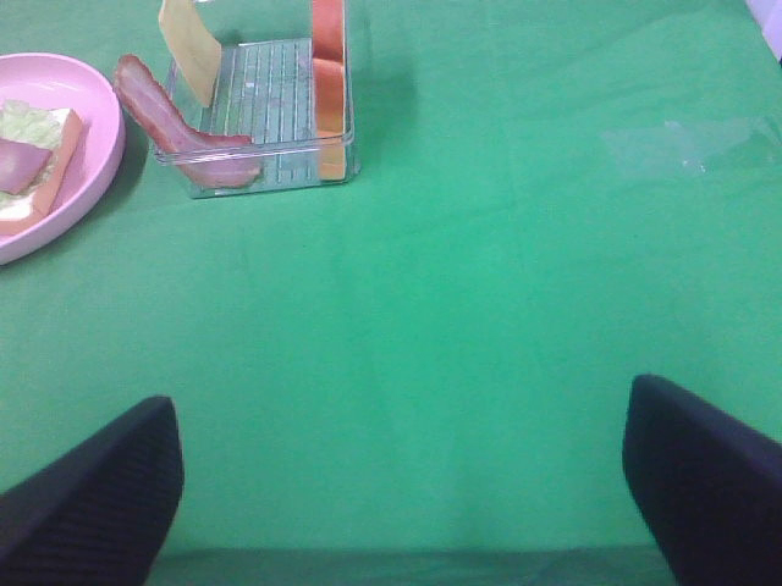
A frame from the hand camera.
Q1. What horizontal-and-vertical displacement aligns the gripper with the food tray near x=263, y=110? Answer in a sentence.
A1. Correction is 3.6 in left and 0.7 in up.

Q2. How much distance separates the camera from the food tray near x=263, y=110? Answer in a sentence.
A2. It's about 18.9 in away.

